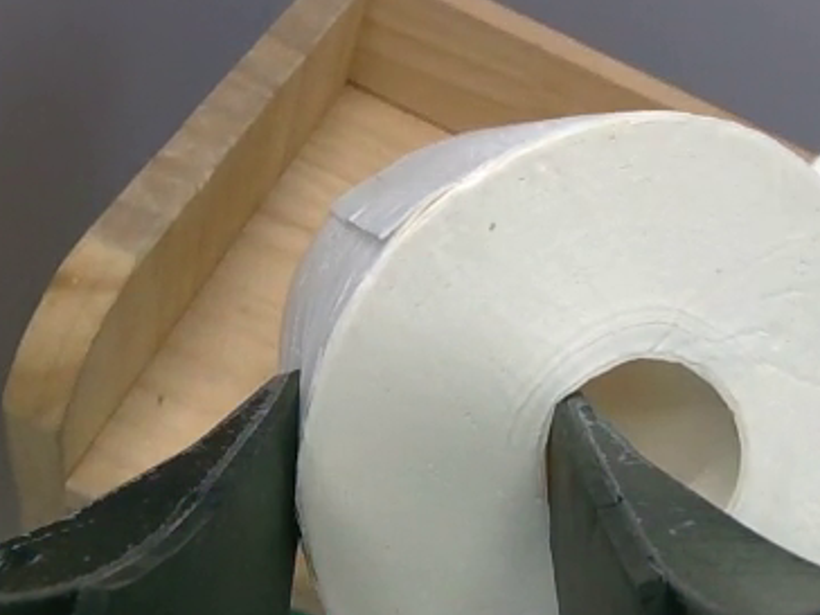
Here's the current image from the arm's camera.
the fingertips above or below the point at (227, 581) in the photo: above
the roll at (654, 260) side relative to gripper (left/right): right
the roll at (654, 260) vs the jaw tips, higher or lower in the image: higher
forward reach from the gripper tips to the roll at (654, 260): 0.8cm
